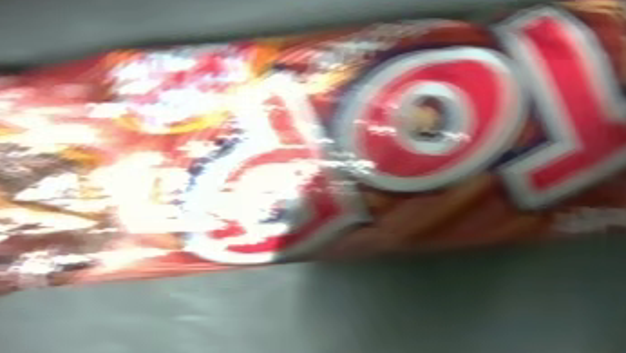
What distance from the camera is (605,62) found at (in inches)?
3.73

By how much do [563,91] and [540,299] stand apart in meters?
0.05

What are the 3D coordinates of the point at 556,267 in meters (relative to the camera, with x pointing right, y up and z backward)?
(0.053, -0.019, -0.120)

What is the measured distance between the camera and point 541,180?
100 millimetres

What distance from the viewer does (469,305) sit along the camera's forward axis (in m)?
0.12

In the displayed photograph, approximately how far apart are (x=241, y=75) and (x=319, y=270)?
4.6cm

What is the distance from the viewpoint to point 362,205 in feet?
0.35

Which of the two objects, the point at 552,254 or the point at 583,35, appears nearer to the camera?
the point at 583,35

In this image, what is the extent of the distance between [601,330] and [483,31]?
0.234 feet

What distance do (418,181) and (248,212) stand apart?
3.2cm

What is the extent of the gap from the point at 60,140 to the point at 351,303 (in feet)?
0.22

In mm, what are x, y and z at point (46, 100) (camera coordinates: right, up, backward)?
(-48, 14, -118)

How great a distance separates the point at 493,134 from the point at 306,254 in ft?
0.14

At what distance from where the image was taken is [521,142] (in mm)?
99

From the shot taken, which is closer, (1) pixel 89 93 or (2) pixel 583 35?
(2) pixel 583 35

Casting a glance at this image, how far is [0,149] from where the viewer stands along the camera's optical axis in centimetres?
12.0

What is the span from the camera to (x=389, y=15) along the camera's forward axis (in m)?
0.12

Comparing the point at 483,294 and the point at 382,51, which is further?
the point at 483,294

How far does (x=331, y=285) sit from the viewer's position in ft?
0.43

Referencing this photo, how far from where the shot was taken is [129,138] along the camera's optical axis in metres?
0.12

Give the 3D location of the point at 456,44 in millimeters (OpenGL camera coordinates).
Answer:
(25, 23, -100)
